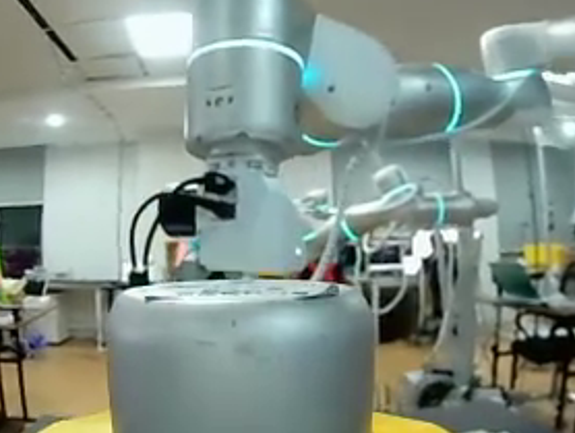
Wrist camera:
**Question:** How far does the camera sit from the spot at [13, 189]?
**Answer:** 14.4 feet.

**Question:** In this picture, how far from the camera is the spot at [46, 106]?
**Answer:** 12.3 feet.

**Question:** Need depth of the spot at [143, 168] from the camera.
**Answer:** 15.3 feet.

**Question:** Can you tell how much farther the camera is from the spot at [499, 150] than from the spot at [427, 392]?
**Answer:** 9.6 feet.

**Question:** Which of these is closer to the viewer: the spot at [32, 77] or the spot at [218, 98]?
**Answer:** The spot at [218, 98].

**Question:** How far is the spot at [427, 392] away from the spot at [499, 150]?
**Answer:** 12.8 feet.

